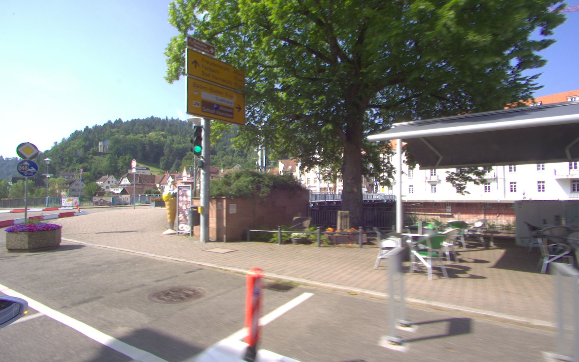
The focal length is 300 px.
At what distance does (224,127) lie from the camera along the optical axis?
1185cm

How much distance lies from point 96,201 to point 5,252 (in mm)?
23421

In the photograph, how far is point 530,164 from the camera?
9.09 meters

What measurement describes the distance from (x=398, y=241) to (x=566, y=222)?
5874mm

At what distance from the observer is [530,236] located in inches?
355

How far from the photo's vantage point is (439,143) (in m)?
8.54

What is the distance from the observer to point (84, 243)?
349 inches

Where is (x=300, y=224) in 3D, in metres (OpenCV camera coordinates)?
(0.37, 1.21, 9.88)

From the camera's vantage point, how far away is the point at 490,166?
31.6 ft

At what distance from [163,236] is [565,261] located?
11.4 m

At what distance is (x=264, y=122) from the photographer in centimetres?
1310

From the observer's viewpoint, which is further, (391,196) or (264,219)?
(391,196)

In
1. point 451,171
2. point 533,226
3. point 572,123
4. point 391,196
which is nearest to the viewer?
point 572,123

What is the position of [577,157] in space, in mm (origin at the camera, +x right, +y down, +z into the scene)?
(8158, -791, 8411)

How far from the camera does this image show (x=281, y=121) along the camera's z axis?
11737 mm

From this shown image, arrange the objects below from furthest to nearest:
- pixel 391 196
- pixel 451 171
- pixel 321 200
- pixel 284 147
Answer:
1. pixel 391 196
2. pixel 321 200
3. pixel 284 147
4. pixel 451 171

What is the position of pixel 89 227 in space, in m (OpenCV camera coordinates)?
(-8.07, 1.59, 11.94)

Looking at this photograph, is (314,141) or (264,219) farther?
(314,141)

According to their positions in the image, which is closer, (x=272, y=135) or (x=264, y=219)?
(x=264, y=219)

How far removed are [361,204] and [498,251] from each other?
4238 millimetres

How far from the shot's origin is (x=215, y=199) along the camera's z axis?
9.56 m

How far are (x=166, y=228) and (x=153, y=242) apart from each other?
10.6ft

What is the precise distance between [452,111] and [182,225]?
9963 millimetres
